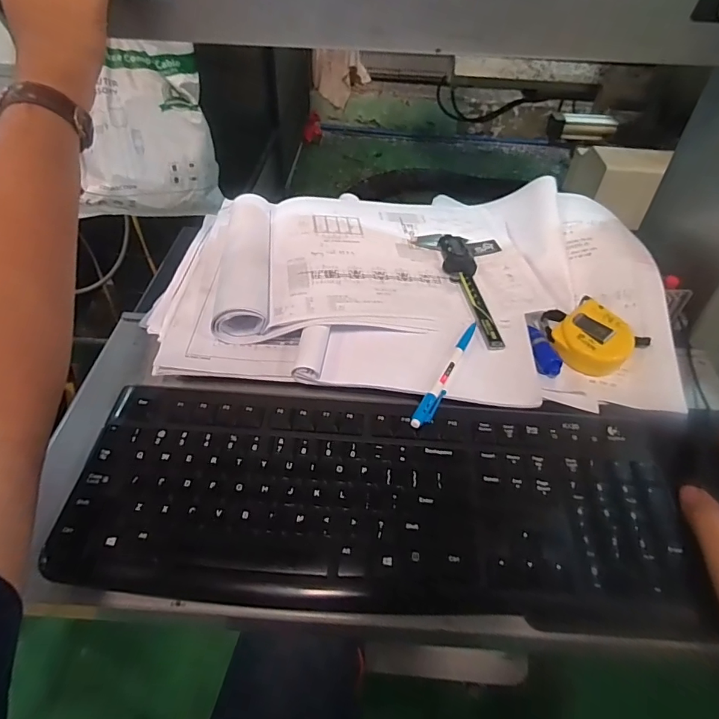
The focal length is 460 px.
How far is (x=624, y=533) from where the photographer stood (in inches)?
12.82

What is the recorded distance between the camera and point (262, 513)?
333mm

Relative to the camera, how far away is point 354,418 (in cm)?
38.0

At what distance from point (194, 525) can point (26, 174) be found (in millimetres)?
265

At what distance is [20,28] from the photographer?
0.321 metres

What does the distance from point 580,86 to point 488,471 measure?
2306mm

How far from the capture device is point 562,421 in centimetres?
38.2

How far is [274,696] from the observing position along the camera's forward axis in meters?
0.605

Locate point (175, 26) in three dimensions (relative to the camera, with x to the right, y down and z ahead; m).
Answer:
(-0.166, -0.301, 0.393)

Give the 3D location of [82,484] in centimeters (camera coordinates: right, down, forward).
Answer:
(-20.4, 9.0, 34.8)

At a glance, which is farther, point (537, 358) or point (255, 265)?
point (255, 265)

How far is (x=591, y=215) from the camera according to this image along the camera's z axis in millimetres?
534

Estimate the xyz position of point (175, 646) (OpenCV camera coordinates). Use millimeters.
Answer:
(-463, 721, 1224)

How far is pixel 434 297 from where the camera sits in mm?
462

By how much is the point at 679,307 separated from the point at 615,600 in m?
0.317

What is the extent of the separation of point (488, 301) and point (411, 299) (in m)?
0.083

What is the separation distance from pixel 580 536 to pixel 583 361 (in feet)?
0.559

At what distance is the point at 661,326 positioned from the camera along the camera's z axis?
0.442 meters

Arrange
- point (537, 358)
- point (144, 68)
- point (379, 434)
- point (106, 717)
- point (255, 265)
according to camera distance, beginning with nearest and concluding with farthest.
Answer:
1. point (379, 434)
2. point (537, 358)
3. point (255, 265)
4. point (144, 68)
5. point (106, 717)

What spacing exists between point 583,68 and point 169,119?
1.976m

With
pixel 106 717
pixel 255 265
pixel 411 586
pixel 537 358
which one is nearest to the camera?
pixel 411 586

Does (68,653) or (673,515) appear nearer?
(673,515)

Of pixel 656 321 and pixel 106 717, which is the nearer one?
pixel 656 321
